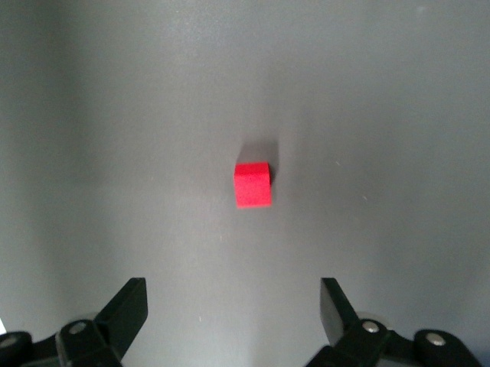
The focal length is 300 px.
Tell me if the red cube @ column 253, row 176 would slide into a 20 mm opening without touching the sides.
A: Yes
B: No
B
